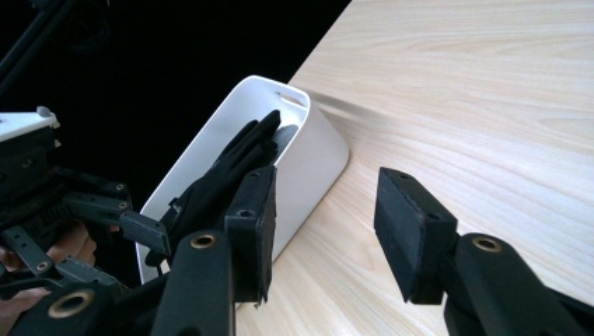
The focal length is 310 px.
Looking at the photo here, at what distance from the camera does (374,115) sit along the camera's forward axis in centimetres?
37.7

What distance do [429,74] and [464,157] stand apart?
125 mm

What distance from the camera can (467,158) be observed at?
0.28m

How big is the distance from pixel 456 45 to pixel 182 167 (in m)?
0.39

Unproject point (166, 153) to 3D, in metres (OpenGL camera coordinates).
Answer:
(-0.448, 0.050, -1.043)

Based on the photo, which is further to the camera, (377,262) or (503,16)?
(503,16)

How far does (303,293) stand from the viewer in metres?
0.32

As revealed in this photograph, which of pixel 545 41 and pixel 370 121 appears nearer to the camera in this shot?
pixel 545 41

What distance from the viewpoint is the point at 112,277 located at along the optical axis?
6.90 inches

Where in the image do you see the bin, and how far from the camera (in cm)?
[315, 149], 31.4 cm

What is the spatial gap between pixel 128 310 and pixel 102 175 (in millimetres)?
1092

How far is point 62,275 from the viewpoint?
179 mm

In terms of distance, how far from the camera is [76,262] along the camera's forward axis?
0.589 ft

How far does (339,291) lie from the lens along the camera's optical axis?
0.29m

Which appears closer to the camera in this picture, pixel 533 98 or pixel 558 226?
pixel 558 226

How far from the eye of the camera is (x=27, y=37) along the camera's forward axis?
753 millimetres

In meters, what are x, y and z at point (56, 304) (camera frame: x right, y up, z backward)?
(-0.042, -0.024, -0.053)

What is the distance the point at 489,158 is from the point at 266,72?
0.94 m
